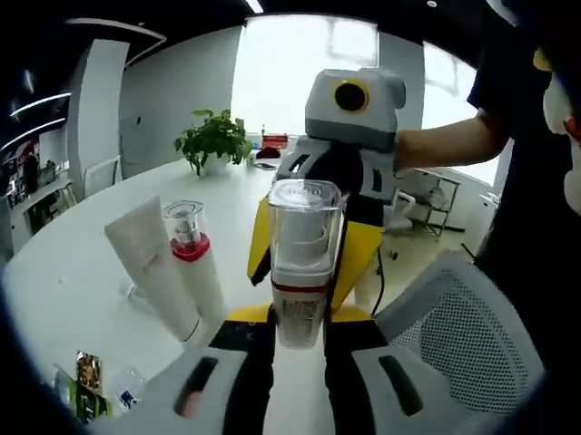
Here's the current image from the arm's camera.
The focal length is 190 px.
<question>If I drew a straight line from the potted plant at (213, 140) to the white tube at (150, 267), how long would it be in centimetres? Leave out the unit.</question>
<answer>78.5</answer>
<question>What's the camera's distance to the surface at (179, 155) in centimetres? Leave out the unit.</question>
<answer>235.0</answer>
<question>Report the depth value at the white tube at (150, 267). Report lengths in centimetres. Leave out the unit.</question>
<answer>11.9</answer>
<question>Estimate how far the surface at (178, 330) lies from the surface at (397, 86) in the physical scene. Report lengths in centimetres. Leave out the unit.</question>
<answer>31.6</answer>
